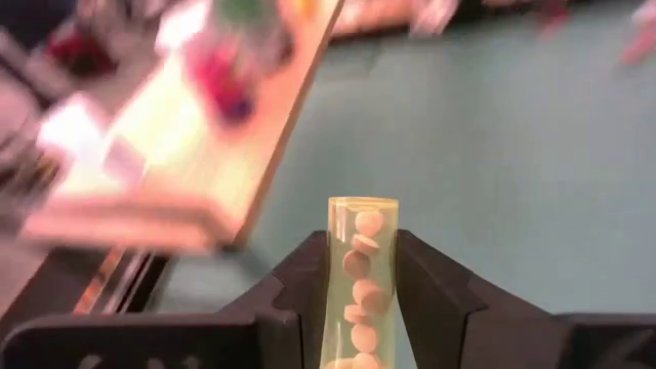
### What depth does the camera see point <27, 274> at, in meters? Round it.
Approx. 1.73 meters

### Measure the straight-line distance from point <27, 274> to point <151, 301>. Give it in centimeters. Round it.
Approx. 198 centimeters

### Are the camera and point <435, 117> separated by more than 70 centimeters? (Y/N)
N

